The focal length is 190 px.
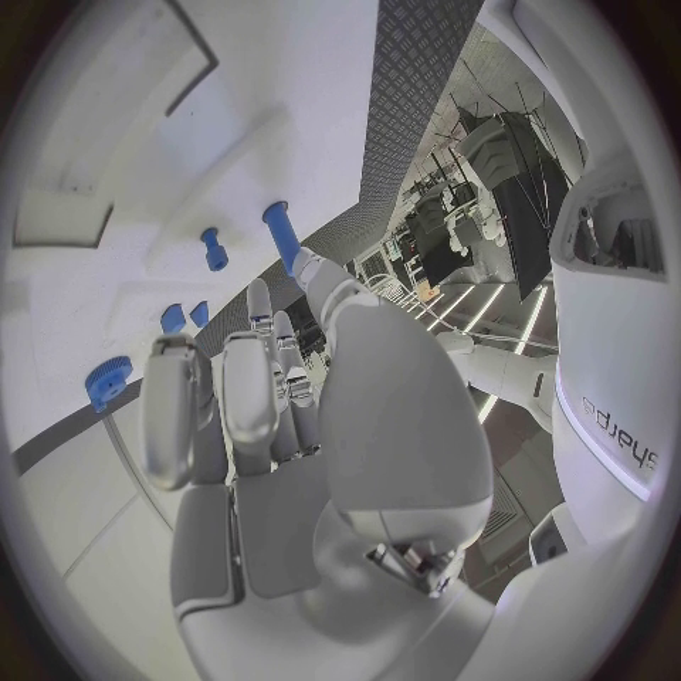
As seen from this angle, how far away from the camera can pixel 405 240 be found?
247.9 centimetres

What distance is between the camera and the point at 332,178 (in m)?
0.145

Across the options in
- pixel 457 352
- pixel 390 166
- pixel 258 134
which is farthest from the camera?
pixel 457 352

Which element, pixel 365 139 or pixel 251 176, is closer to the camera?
pixel 251 176

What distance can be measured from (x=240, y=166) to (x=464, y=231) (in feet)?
8.530

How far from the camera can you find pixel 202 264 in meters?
0.127

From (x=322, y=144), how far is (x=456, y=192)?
8.444ft

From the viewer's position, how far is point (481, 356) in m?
0.355

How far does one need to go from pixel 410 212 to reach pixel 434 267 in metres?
0.680

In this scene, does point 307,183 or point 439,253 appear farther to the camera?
point 439,253

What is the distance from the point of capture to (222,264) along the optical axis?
10.5cm

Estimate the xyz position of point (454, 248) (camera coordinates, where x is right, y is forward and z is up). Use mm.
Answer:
(1567, 2083, 947)

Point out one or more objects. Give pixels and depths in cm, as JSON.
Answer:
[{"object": "upright blue peg", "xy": [278, 234], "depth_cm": 12.6}]

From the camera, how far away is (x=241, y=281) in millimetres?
217

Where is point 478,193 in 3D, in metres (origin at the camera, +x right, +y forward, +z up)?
(1.785, 1.683, 1.447)

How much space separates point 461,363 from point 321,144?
0.445m

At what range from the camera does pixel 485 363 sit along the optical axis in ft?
1.125

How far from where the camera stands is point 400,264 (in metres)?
2.701
